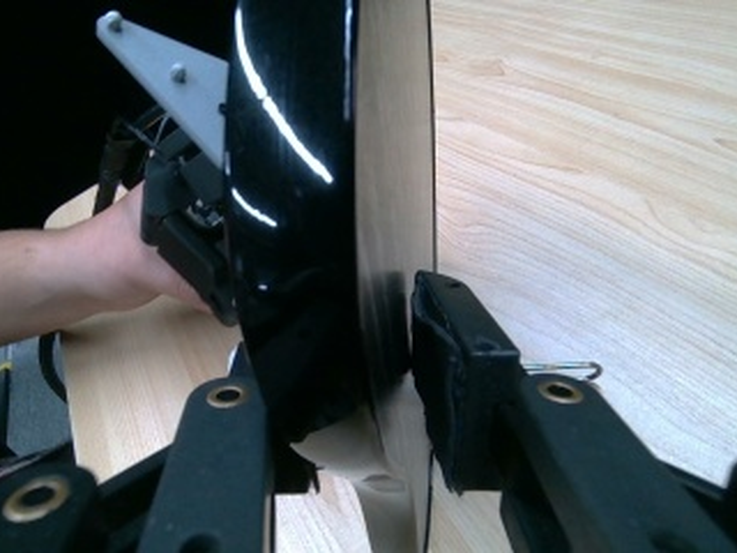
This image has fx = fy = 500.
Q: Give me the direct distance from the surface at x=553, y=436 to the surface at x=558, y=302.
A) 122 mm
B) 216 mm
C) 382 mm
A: B) 216 mm
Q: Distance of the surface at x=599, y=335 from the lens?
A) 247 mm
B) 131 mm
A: A) 247 mm
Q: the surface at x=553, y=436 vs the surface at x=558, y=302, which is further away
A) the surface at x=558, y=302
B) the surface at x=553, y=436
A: A) the surface at x=558, y=302
